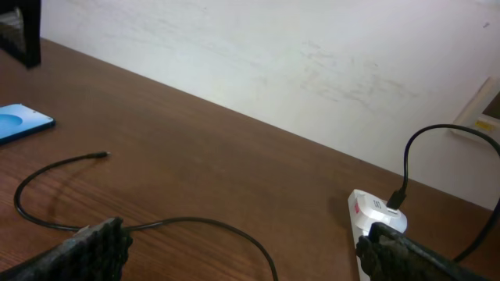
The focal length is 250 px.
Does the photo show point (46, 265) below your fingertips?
yes

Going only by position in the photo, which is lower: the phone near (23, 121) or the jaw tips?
the jaw tips

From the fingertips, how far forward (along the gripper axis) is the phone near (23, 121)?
26.2 cm

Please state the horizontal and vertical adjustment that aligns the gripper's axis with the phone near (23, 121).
32.1 cm to the left, 5.4 cm down

